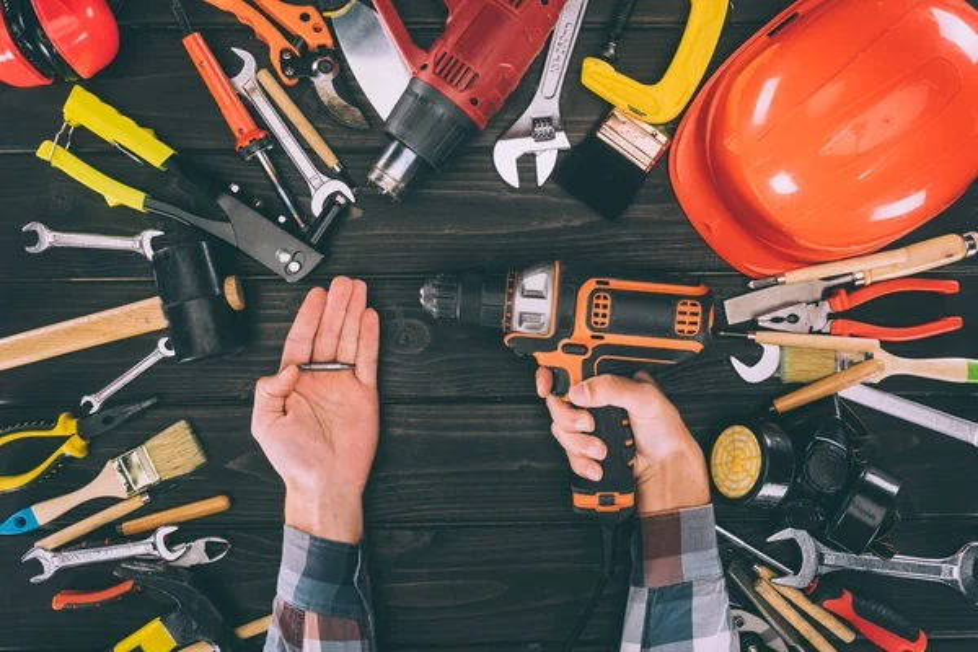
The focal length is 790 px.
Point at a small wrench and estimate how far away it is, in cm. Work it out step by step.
Position in the image: (287, 139)
Edge pixels: (232, 48), (346, 202)
Size in the image = √((346 − 232)² + (202 − 48)²) = 192 px
Actual size ≈ 16.2 cm
Depth = focal length × actual size / size in the image = 790 × 16.2 / 192 = 66.7 cm
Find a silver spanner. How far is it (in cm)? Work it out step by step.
Position in the image: (879, 566)
Edge pixels: (768, 540), (973, 572)
Size in the image = √((973 − 768)² + (572 − 540)²) = 207 px
Actual size ≈ 17.7 cm
Depth = focal length × actual size / size in the image = 790 × 17.7 / 207 = 67.6 cm
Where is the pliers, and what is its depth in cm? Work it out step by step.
Position in the image: (858, 328)
Edge pixels: (758, 321), (959, 317)
Size in the image = √((959 − 758)² + (321 − 317)²) = 201 px
Actual size ≈ 16.8 cm
Depth = focal length × actual size / size in the image = 790 × 16.8 / 201 = 66.0 cm
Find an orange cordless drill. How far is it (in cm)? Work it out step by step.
Position in the image: (584, 344)
Edge pixels: (437, 276), (633, 439)
Size in the image = √((633 − 437)² + (439 − 276)²) = 255 px
Actual size ≈ 19.7 cm
Depth = focal length × actual size / size in the image = 790 × 19.7 / 255 = 61.0 cm
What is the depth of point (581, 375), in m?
0.627
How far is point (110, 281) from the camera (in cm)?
68.4
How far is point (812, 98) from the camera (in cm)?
56.4
